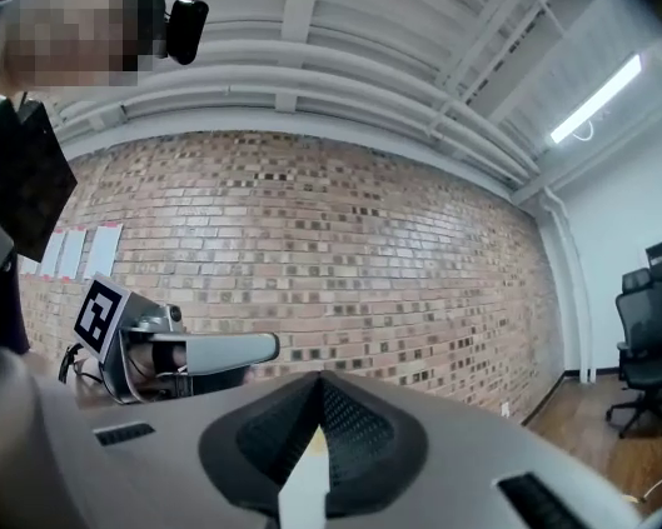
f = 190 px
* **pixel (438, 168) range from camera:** 1.463m
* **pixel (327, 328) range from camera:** 0.782m
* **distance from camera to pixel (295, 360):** 0.704m
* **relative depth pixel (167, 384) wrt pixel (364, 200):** -0.970m
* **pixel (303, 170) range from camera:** 1.036m
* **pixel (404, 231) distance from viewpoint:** 1.078m
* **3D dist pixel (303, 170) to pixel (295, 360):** 0.995m
